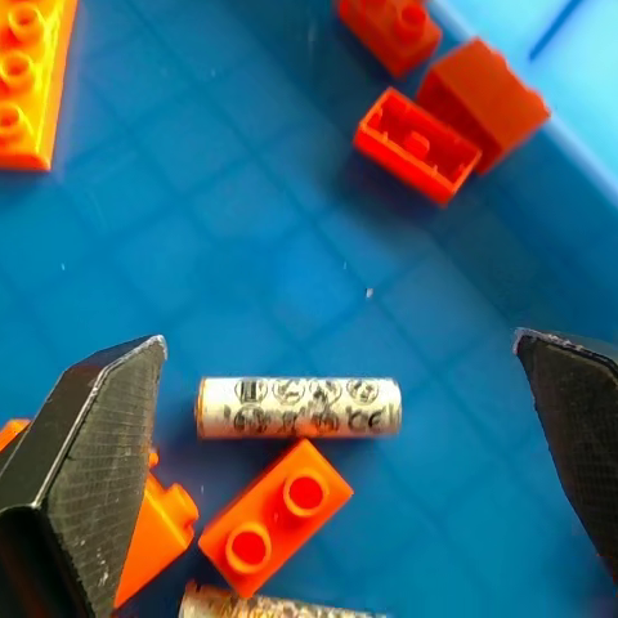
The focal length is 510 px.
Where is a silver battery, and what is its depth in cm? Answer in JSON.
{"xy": [299, 408], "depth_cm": 11.5}
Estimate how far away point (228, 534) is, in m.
0.10
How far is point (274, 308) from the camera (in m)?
0.13
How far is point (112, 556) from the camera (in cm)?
7.1
